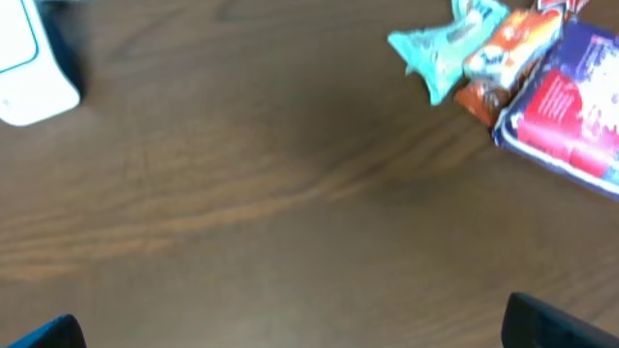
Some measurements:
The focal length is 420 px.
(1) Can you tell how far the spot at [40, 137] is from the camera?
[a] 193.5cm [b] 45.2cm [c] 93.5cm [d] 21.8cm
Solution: [b] 45.2cm
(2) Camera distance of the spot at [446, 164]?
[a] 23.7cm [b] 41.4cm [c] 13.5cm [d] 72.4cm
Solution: [b] 41.4cm
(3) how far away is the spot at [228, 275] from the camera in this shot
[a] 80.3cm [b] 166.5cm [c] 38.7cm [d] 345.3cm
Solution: [c] 38.7cm
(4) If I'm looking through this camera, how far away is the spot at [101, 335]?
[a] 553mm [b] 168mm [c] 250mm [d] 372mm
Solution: [d] 372mm
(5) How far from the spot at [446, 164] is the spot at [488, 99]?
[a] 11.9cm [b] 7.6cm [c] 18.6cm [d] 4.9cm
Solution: [b] 7.6cm
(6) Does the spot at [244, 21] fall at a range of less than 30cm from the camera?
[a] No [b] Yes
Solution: [a] No
